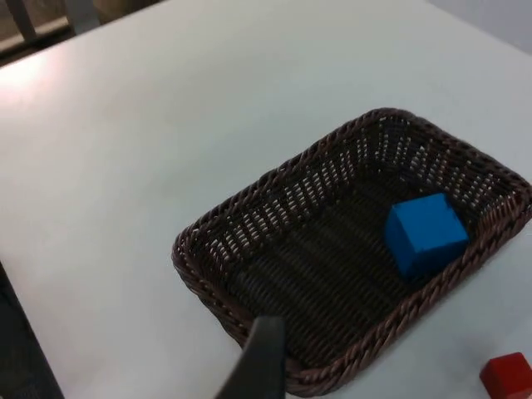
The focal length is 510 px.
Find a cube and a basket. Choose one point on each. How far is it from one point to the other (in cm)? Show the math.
Cube: pixel (426, 232), depth ≈ 43.7 cm
Basket: pixel (187, 250), depth ≈ 43.7 cm
Difference across the image ≈ 20.6 cm
Depth difference = 43.7 - 43.7 = 0.0 cm
Total distance = √(difference across the image² + depth difference²) = √(20.6² + 0.0²) = 20.6 cm
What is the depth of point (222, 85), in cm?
68.4
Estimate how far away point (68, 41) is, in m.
0.77
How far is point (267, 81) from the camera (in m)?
0.69
